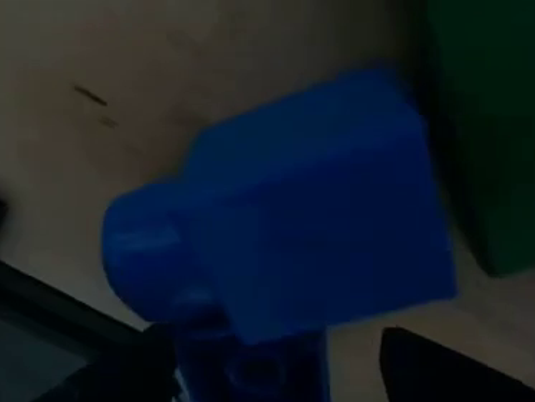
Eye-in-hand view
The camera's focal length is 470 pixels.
The green block at <522, 129>, as compared with the blue block at <280, 243>, is found further to the right in the image.
Looking at the image, the green block at <522, 129> is positioned relative to the blue block at <280, 243> in this vertical direction: up.
